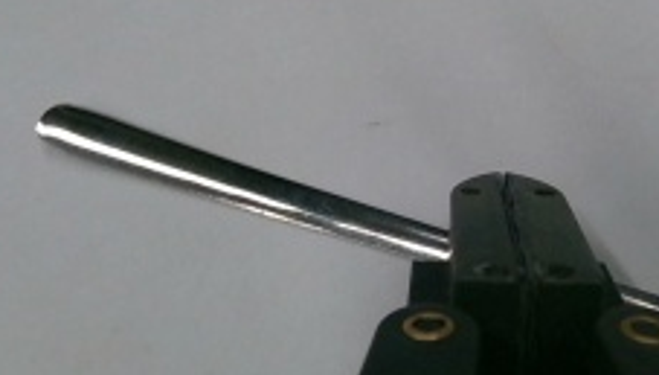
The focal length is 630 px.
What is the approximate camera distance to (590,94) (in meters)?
0.120

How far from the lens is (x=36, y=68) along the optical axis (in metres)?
0.157

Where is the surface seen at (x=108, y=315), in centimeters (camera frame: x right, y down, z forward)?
(-3.9, 2.3, 12.4)

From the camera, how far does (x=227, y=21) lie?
0.493ft

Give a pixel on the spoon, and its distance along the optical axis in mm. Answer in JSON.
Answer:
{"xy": [262, 190], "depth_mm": 128}

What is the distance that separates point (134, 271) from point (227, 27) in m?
0.058

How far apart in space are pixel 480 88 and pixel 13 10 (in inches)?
4.60

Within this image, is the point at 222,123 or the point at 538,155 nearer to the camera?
the point at 538,155

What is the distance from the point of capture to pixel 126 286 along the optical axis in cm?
12.6

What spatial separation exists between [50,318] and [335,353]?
0.179 feet

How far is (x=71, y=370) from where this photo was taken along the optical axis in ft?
0.397

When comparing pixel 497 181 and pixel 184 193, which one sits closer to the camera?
pixel 497 181

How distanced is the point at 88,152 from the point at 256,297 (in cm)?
5.2

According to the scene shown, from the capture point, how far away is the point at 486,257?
76 mm

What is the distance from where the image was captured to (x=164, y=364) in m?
0.117

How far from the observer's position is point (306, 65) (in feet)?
0.458

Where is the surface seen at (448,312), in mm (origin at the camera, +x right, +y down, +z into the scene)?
(13, 14, 69)

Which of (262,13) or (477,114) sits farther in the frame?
(262,13)
